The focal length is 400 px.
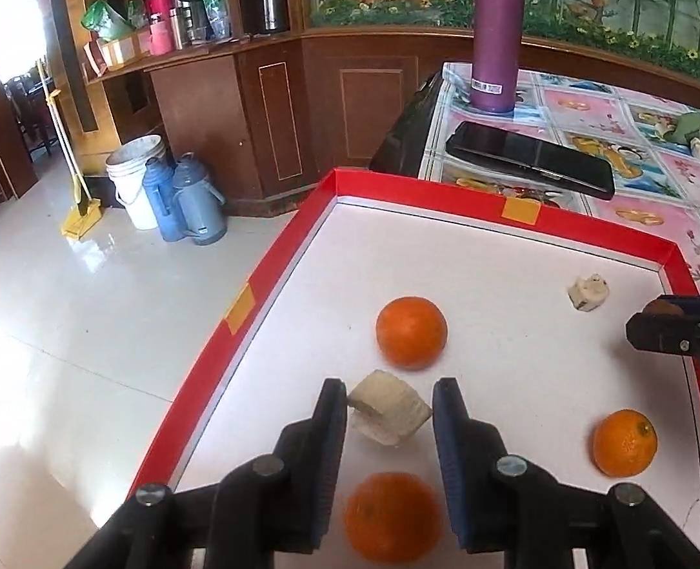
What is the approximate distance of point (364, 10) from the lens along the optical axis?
115.1cm

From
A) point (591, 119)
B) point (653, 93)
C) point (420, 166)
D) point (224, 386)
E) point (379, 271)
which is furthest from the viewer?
point (653, 93)

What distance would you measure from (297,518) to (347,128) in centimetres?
151.3

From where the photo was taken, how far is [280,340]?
0.671 ft

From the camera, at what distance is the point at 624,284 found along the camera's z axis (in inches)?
8.78

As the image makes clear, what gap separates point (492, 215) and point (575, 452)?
16.6 cm

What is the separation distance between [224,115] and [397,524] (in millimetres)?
1510

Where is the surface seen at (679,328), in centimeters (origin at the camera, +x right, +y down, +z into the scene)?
(14.2, 1.9, 12.7)

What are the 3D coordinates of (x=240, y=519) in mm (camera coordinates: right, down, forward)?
(-21, 43, 62)

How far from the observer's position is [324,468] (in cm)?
8.4

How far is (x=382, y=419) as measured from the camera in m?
0.127

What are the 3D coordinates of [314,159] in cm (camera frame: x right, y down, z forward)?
(-15.3, -51.5, 158.5)

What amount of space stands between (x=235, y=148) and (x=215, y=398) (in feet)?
4.751

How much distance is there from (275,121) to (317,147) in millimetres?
215

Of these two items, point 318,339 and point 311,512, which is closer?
point 311,512

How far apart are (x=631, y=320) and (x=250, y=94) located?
1425 millimetres

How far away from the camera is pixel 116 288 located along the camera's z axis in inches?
57.00

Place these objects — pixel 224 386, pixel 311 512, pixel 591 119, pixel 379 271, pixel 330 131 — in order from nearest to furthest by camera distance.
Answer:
pixel 311 512 → pixel 224 386 → pixel 379 271 → pixel 591 119 → pixel 330 131

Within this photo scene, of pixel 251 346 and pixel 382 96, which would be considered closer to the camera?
pixel 251 346

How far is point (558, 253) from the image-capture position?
0.246 meters

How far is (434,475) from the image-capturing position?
0.149 m

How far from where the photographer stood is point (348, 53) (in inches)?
47.94

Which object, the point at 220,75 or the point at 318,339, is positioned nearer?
the point at 318,339
